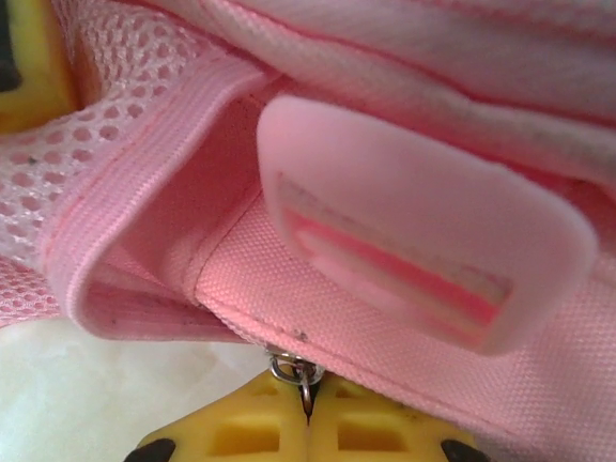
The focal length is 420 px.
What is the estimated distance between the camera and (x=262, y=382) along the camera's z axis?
0.083 meters

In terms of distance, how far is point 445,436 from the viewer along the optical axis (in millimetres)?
63

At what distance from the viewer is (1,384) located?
0.129 metres

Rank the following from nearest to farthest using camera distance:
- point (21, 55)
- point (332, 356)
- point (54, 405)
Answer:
point (21, 55) < point (332, 356) < point (54, 405)

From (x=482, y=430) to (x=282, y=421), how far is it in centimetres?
3.2

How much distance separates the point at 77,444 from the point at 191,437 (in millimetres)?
81

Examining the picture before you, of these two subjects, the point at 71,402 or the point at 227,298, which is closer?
the point at 227,298

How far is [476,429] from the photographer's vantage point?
6.6cm

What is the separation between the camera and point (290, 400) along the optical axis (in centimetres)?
7.6

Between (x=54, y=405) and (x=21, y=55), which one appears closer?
(x=21, y=55)

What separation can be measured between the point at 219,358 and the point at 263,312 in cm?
7.4

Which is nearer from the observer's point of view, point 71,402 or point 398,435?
point 398,435

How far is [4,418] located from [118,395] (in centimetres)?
3.3

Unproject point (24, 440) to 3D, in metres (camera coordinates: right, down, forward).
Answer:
(-0.083, 0.061, 0.121)

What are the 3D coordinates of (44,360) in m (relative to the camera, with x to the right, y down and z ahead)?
(-0.085, 0.042, 0.133)

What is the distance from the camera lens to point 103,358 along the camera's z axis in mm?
134

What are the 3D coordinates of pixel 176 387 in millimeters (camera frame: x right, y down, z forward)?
(-41, 49, 129)

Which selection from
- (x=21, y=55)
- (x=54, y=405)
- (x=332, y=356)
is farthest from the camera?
(x=54, y=405)

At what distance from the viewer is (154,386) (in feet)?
0.425

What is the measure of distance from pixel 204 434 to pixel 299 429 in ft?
0.049

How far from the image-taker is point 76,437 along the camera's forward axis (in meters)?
0.121

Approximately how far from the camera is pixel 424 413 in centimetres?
6.8
